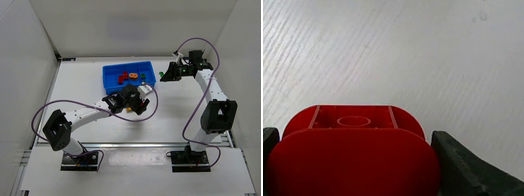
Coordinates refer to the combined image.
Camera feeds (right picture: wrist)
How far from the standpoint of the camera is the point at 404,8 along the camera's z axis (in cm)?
26.8

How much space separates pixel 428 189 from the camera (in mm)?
128

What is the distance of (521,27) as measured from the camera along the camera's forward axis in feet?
0.907

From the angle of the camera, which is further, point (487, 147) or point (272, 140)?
point (487, 147)

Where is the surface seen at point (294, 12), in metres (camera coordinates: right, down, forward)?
(-0.075, -0.064, 0.259)

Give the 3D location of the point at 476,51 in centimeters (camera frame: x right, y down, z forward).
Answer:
(6.3, -3.5, 27.2)

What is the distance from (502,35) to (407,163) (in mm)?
184

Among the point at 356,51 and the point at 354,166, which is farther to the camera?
the point at 356,51

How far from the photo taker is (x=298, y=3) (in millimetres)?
260

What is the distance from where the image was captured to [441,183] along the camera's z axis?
128mm

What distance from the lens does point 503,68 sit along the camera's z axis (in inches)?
10.79

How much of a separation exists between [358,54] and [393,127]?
14.2 cm

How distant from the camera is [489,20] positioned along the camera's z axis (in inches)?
10.78

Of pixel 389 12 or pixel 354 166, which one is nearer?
pixel 354 166

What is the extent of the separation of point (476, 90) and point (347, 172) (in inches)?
6.77

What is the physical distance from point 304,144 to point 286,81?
15.2 centimetres

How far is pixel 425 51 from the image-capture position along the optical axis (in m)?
0.268
